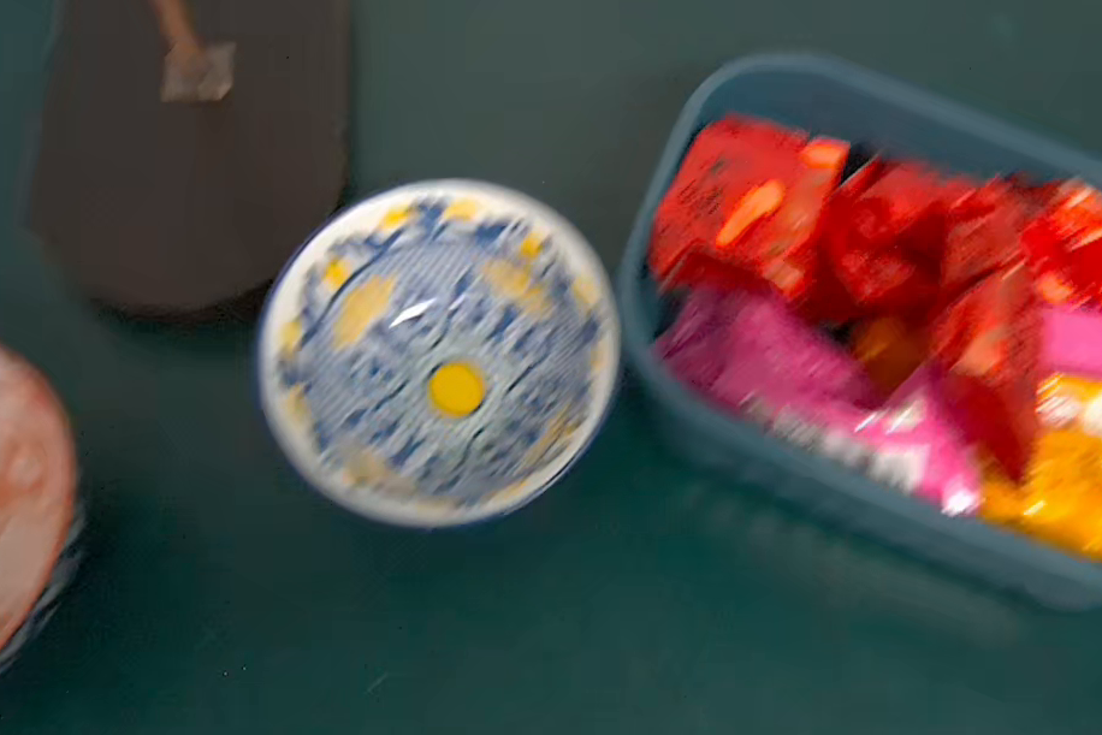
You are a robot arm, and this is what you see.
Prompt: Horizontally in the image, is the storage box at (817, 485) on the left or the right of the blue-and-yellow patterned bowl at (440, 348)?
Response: right

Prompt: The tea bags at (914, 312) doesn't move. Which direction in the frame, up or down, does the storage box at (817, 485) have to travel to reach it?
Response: up

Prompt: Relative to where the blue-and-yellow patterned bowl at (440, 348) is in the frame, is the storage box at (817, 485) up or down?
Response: down

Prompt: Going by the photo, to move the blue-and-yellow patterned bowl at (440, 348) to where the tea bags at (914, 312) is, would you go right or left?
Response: right

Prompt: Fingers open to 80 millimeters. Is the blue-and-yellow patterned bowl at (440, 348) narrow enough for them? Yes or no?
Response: no

